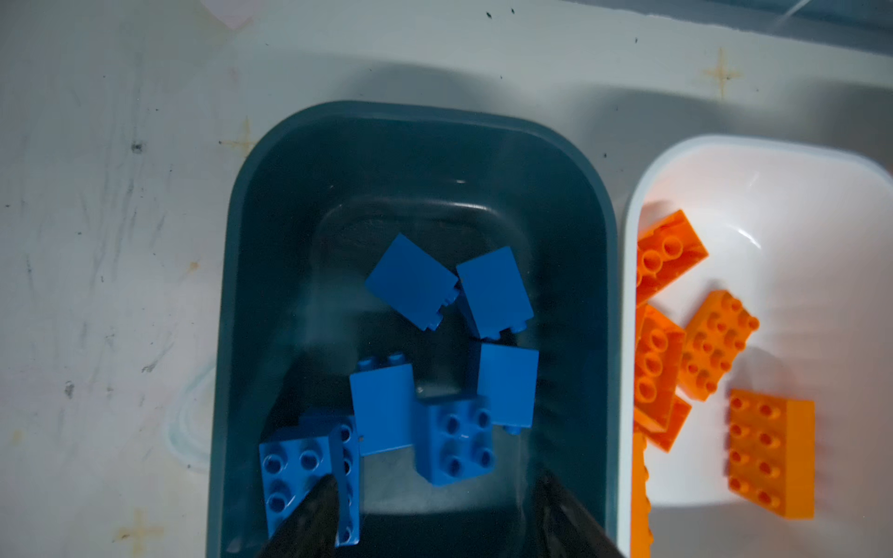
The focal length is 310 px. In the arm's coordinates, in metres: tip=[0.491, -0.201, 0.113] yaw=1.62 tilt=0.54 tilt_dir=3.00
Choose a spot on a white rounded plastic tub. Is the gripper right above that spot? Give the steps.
White rounded plastic tub: pixel (789, 210)
Spot straight below the gripper: (417, 423)
Offset right in the picture ~ 0.215 m
Offset up in the picture ~ 0.107 m
Picture right, in the arm's axes = (cos(yaw), sin(yaw)) = (cos(1.62), sin(1.62)) = (-0.049, 0.999)
Picture up, in the arm's axes = (-sin(yaw), cos(yaw)) = (-0.999, -0.049)
Move = offset right * picture right + offset up * picture up = 0.215 * (-0.049, 0.999) + 0.107 * (-0.999, -0.049) = (-0.117, 0.210) m
New position = tip + move = (0.491, -0.201) + (-0.117, 0.210) = (0.374, 0.009) m
Distance to move = sqrt((-0.117)**2 + 0.210**2) = 0.240 m
Lined up (within 0.02 m)? 0.240 >= 0.02, so no
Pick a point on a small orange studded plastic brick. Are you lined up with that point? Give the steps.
Small orange studded plastic brick: pixel (770, 423)
Spot straight below the gripper: (417, 423)
Offset right in the picture ~ 0.215 m
Offset up in the picture ~ -0.011 m
Picture right, in the arm's axes = (cos(yaw), sin(yaw)) = (cos(1.62), sin(1.62)) = (-0.049, 0.999)
Picture up, in the arm's axes = (-sin(yaw), cos(yaw)) = (-0.999, -0.049)
Move = offset right * picture right + offset up * picture up = 0.215 * (-0.049, 0.999) + (-0.011) * (-0.999, -0.049) = (0.000, 0.215) m
New position = tip + move = (0.491, -0.201) + (0.000, 0.215) = (0.491, 0.014) m
Distance to move = sqrt(0.000**2 + 0.215**2) = 0.215 m
Lined up (within 0.02 m)? 0.215 >= 0.02, so no
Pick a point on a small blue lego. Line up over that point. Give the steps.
Small blue lego: pixel (410, 282)
Spot straight below the gripper: (417, 423)
Offset right in the picture ~ -0.003 m
Offset up in the picture ~ 0.065 m
Picture right, in the arm's axes = (cos(yaw), sin(yaw)) = (cos(1.62), sin(1.62)) = (-0.049, 0.999)
Picture up, in the arm's axes = (-sin(yaw), cos(yaw)) = (-0.999, -0.049)
Move = offset right * picture right + offset up * picture up = -0.003 * (-0.049, 0.999) + 0.065 * (-0.999, -0.049) = (-0.065, -0.006) m
New position = tip + move = (0.491, -0.201) + (-0.065, -0.006) = (0.426, -0.207) m
Distance to move = sqrt((-0.065)**2 + (-0.006)**2) = 0.065 m
Lined up already (within 0.02 m)? 0.065 >= 0.02, so no
